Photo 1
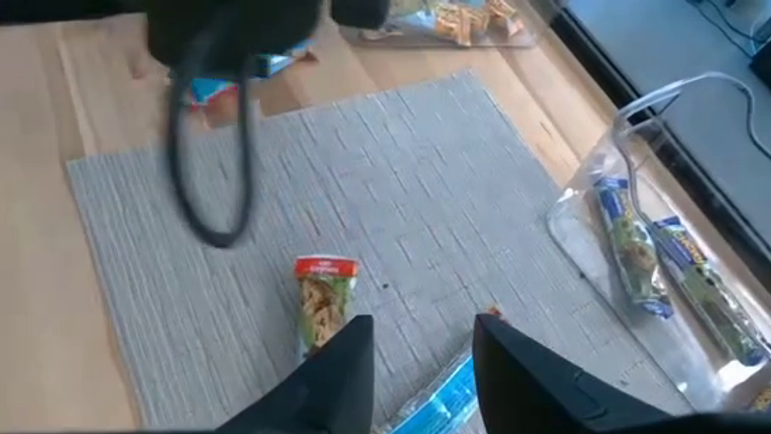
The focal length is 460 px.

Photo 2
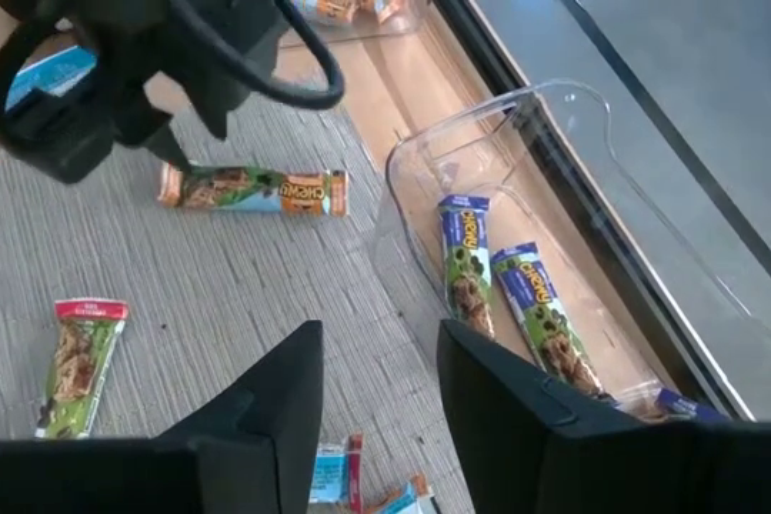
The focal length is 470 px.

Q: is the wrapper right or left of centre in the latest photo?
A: left
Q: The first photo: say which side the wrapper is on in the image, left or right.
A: right
